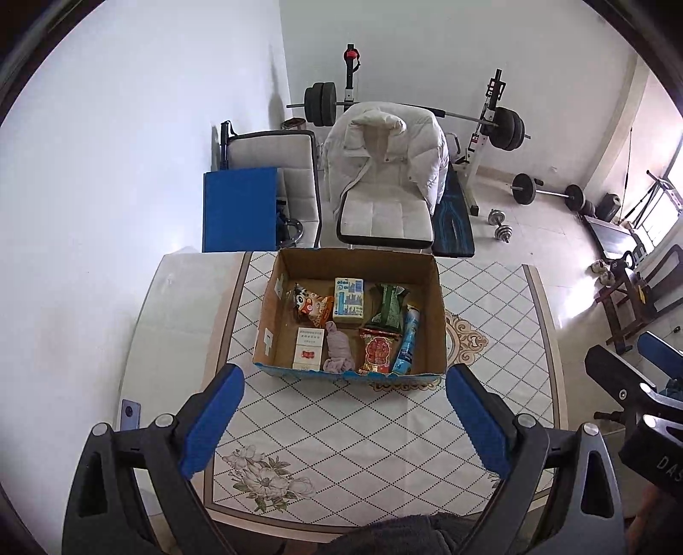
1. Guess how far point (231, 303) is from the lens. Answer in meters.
Somewhere near 0.599 m.
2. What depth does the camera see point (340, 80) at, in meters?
Roughly 1.474 m.
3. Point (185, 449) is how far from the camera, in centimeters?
Estimated at 6.0 cm.
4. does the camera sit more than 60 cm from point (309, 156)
yes
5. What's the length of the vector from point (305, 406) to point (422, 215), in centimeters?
Looks like 98.3 cm.
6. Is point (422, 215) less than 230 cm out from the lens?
yes
